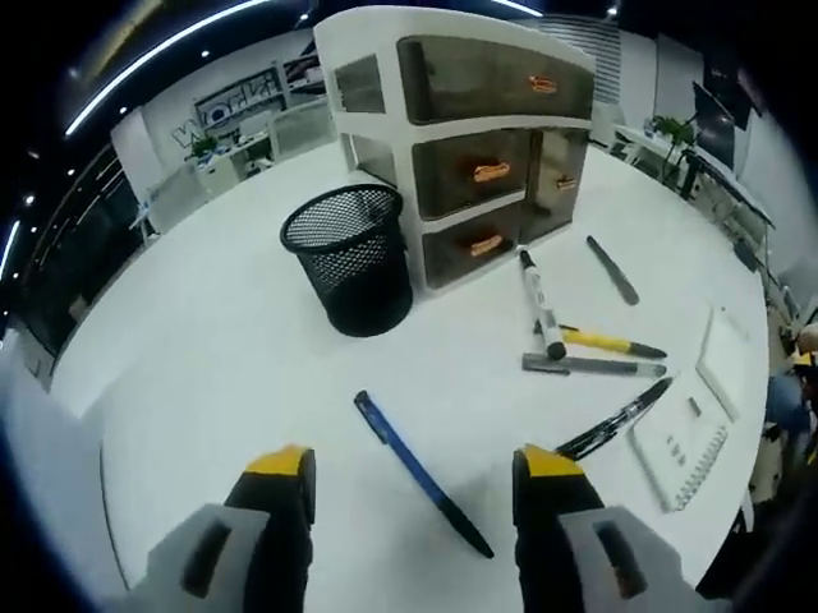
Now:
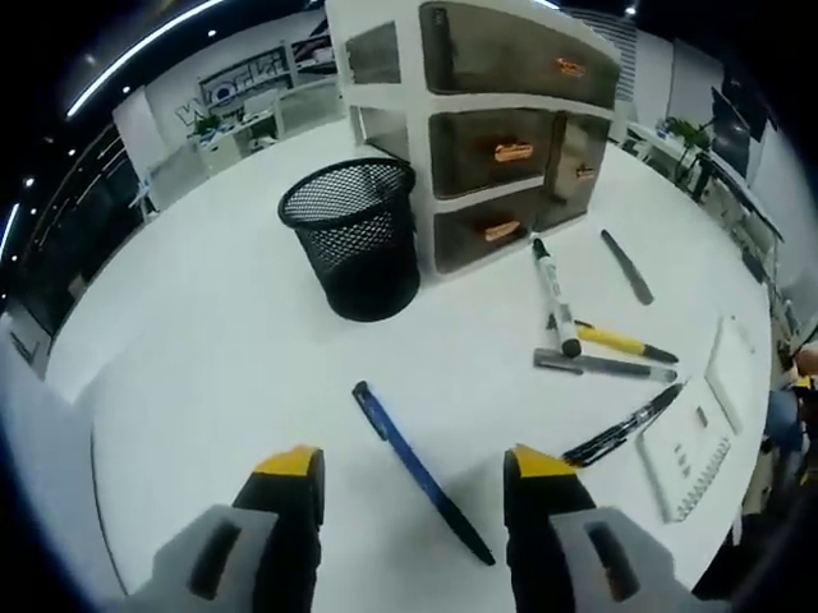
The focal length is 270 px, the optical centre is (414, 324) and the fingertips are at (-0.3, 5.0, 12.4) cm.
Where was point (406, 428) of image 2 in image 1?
[406, 433]
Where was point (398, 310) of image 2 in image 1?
[393, 325]
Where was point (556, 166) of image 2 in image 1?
[536, 180]
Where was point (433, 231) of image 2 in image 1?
[423, 250]
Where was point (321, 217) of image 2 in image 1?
[319, 242]
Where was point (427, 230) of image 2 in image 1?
[417, 249]
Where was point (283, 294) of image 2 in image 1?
[284, 313]
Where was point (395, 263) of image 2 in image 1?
[388, 282]
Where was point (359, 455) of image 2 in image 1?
[361, 459]
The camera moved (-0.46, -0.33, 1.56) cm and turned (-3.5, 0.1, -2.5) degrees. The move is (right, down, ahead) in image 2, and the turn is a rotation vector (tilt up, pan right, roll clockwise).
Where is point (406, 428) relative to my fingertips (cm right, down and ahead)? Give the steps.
Match in image 1: (406, 433)
Lens distortion: small
Without the rotation = (406, 433) rotated by (3.5, -0.1, 2.5) degrees = (401, 414)
Parallax in y = 414 − 428 = -14 px
Pixels from centre = 414 − 324 = 90 px
Depth = (focal length × move down − pixels from centre × move ahead) ÷ parallax = (270 × (-0.33) − 90 × 1.56) ÷ (-14) = (-89.1 − 140.4) ÷ (-14) = -229.5 ÷ (-14) = 16.4 cm
Right of the camera ≈ -0.5 cm
Down from the camera ≈ 6.7 cm
Offset = (right, down, depth) − fingertips = (-0.5, 6.7, 16.4) − (-0.3, 5.0, 12.4) = (-0.2, 1.7, 4.0) cm
Would the fingertips close on that exact spot? no
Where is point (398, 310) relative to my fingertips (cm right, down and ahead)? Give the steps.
Match in image 1: (393, 325)
Lens distortion: small
Without the rotation = (393, 325) rotated by (3.5, -0.1, 2.5) degrees = (393, 308)
Parallax in x = 393 − 398 = -5 px, too small to triangulate
Estimated depth ≈ 20.7 cm
Right of the camera = (x − centre x) × depth ÷ focal length = (398 − 414) × 20.7 ÷ 270 = -1.2 cm
Down from the camera = (y − centre y) × depth ÷ focal length = (310 − 324) × 20.7 ÷ 270 = -1.1 cm
Offset = (right, down, depth) − fingertips = (-1.2, -1.1, 20.7) − (-0.3, 5.0, 12.4) = (-0.9, -6.1, 8.3) cm
Would the fingertips close on that exact spot? no
